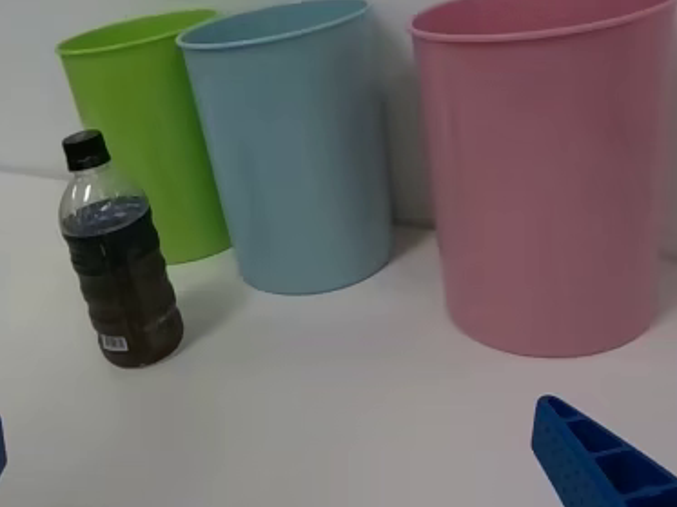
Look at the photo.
**Please estimate the real-world length of the light blue bin at pixel <294, 128>, taking its longest visible dimension.
a) 0.26 m
b) 0.41 m
c) 0.17 m
d) 0.64 m**
a

**Measure the width of the bottle from the image.
a) 0.12 m
b) 0.06 m**
b

**Hey, how wide's the light blue bin at pixel <294, 128>?
a) 0.14 m
b) 0.09 m**
a

**Is the light blue bin at pixel <294, 128> or the pink bin at pixel <545, 139> the nearer one?
a) the pink bin
b) the light blue bin**
a

**How long is the bottle, measured along its longest visible side?
a) 0.33 m
b) 0.19 m**
b

**Estimate how far from the lens the lime green bin at pixel <137, 86> is.
a) 1.37 m
b) 0.63 m**
b

